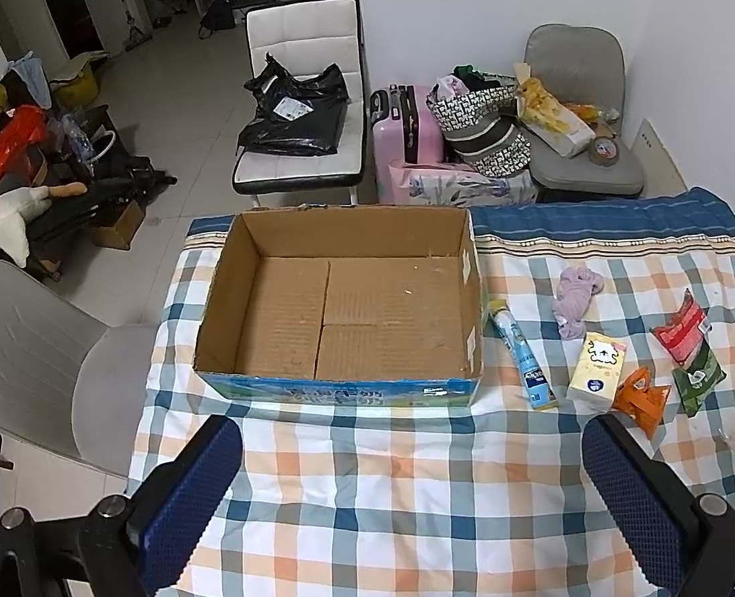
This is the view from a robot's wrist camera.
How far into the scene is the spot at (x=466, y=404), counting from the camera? 51.7 cm
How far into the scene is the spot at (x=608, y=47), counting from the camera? 109.7 cm
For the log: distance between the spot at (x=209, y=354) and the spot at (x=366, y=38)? 128.7 cm
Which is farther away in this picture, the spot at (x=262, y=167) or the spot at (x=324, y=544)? the spot at (x=262, y=167)
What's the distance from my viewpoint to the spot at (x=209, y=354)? 51.5 cm
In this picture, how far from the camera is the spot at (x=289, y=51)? 129.0 cm
